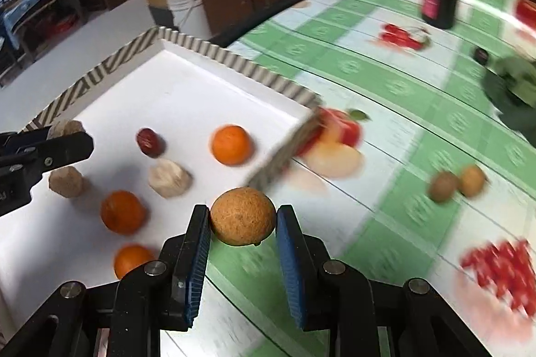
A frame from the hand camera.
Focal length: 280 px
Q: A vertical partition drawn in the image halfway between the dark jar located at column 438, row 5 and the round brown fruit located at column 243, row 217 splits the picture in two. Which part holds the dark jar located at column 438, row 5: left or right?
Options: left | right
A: right
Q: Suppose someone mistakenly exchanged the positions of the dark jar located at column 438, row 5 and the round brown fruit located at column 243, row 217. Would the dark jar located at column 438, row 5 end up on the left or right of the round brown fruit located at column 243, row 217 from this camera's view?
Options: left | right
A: left
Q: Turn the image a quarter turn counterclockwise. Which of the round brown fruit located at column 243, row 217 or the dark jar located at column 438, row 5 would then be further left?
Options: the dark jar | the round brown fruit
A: the dark jar
